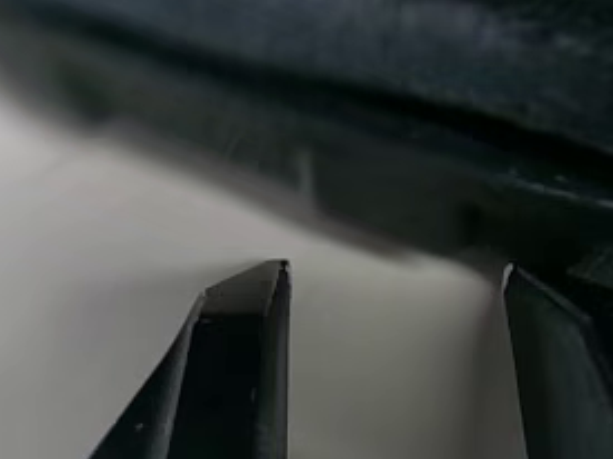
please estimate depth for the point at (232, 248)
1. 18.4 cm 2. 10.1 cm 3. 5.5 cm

2

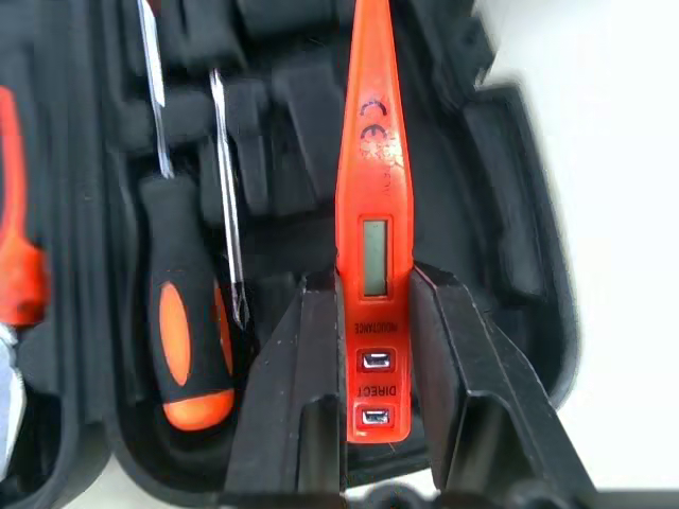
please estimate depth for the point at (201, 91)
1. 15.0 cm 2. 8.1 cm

1

